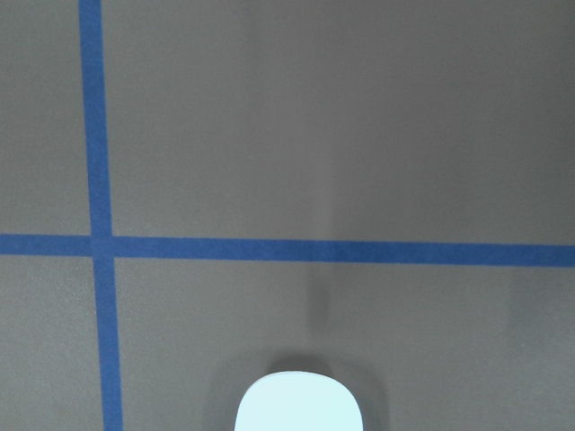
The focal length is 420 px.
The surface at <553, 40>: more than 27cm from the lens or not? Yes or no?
No
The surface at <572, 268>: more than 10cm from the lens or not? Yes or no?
Yes
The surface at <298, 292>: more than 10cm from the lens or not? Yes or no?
Yes
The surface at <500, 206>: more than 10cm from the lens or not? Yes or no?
Yes
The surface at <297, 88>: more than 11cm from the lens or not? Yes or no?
Yes
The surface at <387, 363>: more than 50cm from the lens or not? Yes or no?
No
